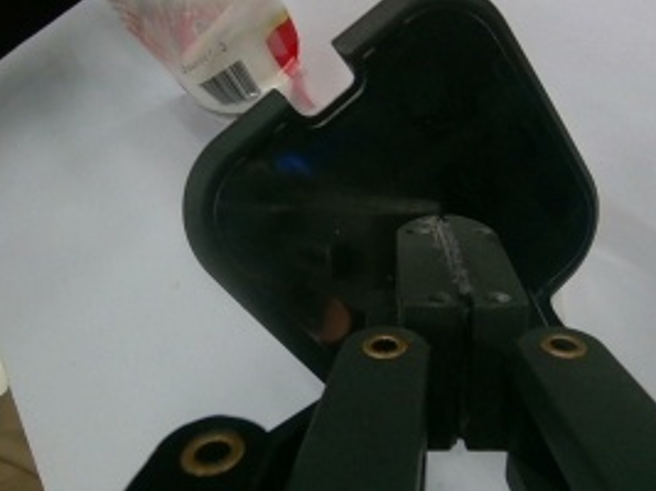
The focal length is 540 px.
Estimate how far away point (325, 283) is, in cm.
11.9
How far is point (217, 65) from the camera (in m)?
0.26
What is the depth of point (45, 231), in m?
0.33
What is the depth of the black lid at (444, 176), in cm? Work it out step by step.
Actual span ≈ 8.3 cm
Edges: (264, 325), (545, 94)
Apparent span = √((545 - 264)² + (325 - 94)²) = 364 px
Distance from the camera = focal length · actual span / apparent span = 540 · 8.3 / 364 = 12.3 cm
